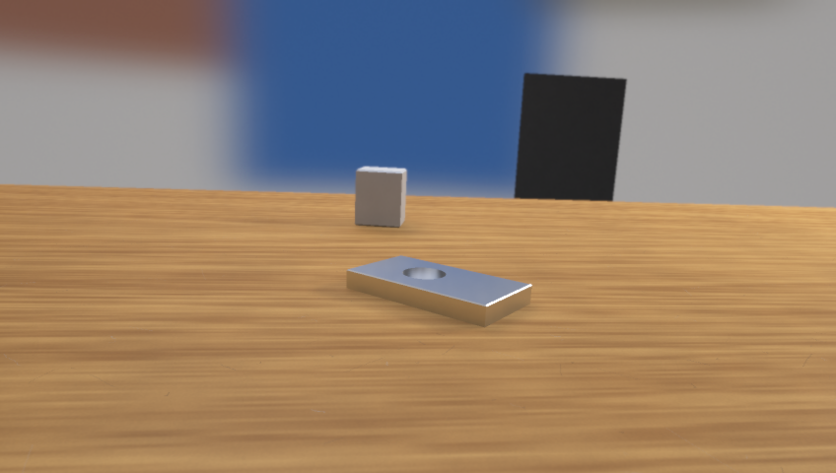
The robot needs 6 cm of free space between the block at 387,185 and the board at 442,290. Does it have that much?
yes
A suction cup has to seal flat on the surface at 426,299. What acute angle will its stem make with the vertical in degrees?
90
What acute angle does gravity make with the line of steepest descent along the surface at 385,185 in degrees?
0
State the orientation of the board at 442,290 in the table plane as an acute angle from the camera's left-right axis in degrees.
37
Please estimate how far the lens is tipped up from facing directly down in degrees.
78
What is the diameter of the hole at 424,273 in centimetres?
2
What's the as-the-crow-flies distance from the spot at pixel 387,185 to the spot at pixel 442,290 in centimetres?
18
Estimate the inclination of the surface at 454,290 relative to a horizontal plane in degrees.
0
